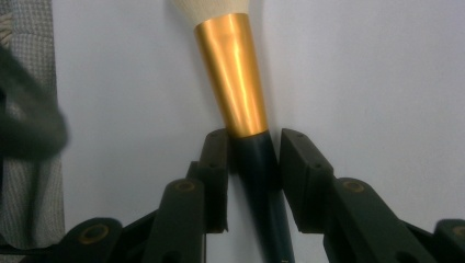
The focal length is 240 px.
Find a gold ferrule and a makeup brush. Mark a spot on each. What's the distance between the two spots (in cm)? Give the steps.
Gold ferrule: pixel (223, 33), depth ≈ 8.5 cm
Makeup brush: pixel (217, 18), depth ≈ 8.5 cm
Offset in the image plane ≈ 0.6 cm
Depth offset = 8.5 - 8.5 = 0.0 cm
Straight-line distance = sqrt(offset in the image plane^2 + depth offset^2) = sqrt(0.6^2 + 0.0^2) = 0.6 cm
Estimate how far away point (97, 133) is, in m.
0.118
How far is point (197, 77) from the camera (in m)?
0.115
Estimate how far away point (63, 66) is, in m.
0.114
